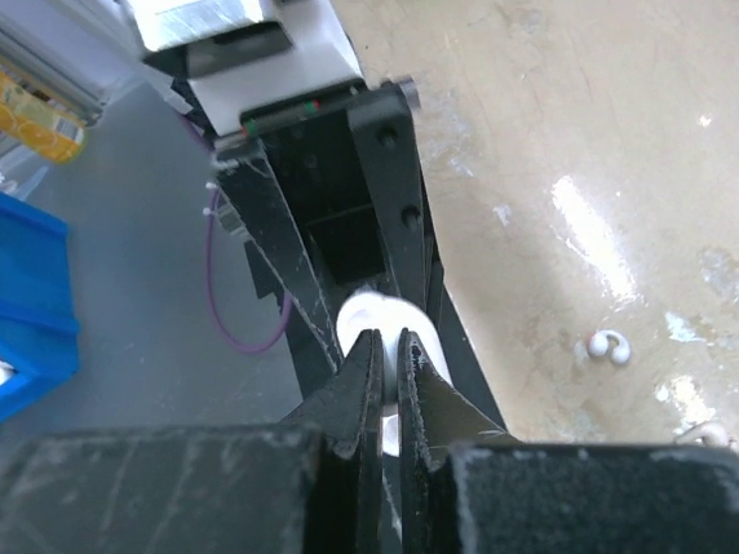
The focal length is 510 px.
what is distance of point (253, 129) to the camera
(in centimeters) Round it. 19 cm
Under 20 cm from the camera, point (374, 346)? Yes
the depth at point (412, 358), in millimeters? 115 mm
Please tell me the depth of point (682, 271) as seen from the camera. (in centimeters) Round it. 35 cm
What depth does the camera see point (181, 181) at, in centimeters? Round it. 59 cm
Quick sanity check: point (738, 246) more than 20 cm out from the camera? Yes
